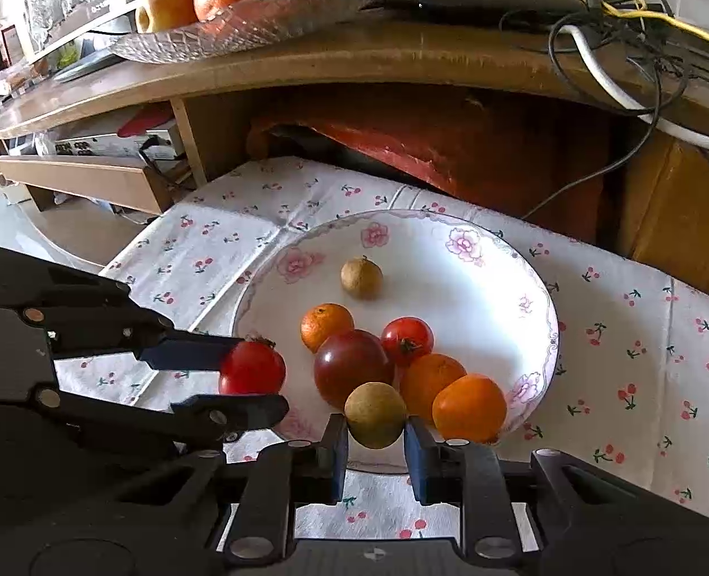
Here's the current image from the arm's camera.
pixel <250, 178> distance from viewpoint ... 16 inches
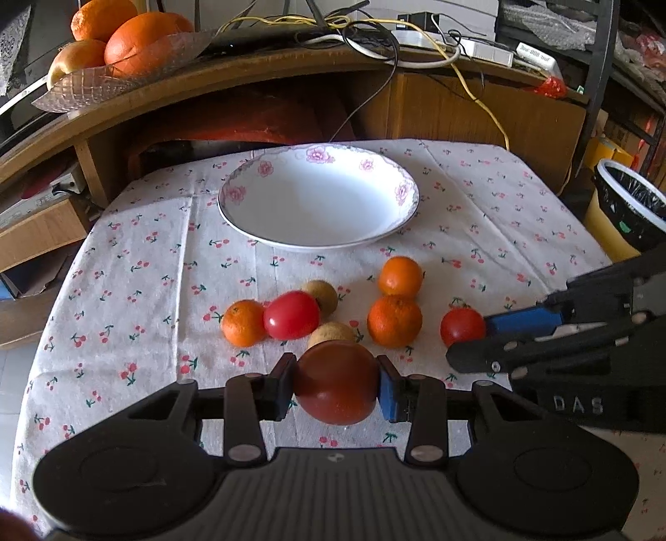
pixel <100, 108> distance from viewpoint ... 8 inches
